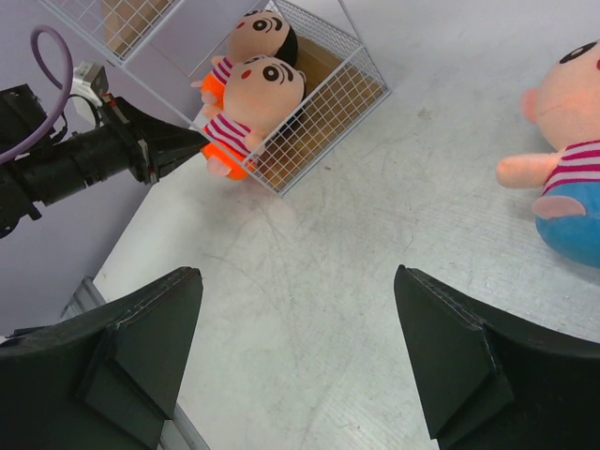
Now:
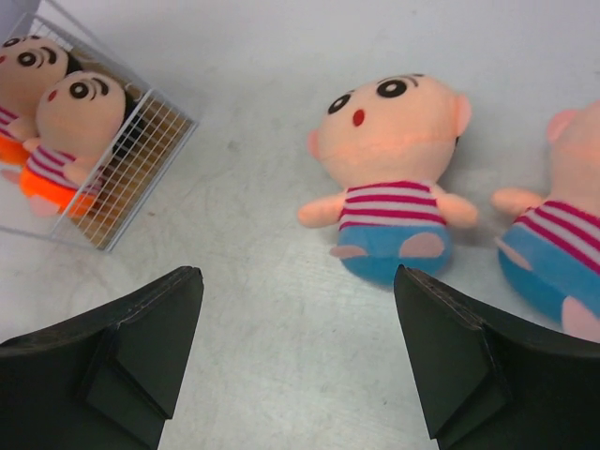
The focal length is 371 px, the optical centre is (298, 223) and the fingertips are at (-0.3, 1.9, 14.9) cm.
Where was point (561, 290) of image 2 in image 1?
out of view
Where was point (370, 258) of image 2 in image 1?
[587, 218]
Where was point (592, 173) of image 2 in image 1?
out of view
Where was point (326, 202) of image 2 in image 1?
[536, 158]
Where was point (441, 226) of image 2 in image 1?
out of view
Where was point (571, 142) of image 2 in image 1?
out of view
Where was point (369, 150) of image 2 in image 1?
out of view
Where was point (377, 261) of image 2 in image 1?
[596, 222]
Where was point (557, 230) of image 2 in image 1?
out of view
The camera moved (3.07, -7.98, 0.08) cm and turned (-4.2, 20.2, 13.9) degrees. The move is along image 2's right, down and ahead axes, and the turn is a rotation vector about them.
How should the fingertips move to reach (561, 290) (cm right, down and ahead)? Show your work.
Match in image 1: out of view, so can't triangulate
Depth by eye ~ 22.4 cm
Right of the camera ~ 16.1 cm
Down from the camera ~ 4.1 cm
Offset = (right, down, depth) - fingertips = (16.1, 4.1, 22.4) - (-0.3, 1.9, 14.9) = (16.4, 2.2, 7.5) cm
Between the fingers? no
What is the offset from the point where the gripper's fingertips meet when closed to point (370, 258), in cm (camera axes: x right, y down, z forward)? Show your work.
Match in image 1: (587, 218)
Lens distortion: small
With the camera's turn undone = (587, 218) rotated by (4.2, -20.2, -13.9) degrees = (408, 150)
Parallax in y = 150 - 258 = -108 px
Pixels from centre = 150 - 223 = -73 px
Depth = (focal length * move down - pixels from centre * move ahead) / parallax = (371 * (-7.98) - (-73) * 0.08) / (-108) = (-2960.58 - (-5.84)) / (-108) = -2954.74 / (-108) = 27.4 cm
Right of the camera = (x - centre x) * depth / focal length = (370 - 298) * 27.4 / 371 = 5.3 cm
Down from the camera = (y - centre y) * depth / focal length = (258 - 223) * 27.4 / 371 = 2.6 cm
Offset = (right, down, depth) - fingertips = (5.3, 2.6, 27.4) - (-0.3, 1.9, 14.9) = (5.6, 0.7, 12.5) cm
Between the fingers? no
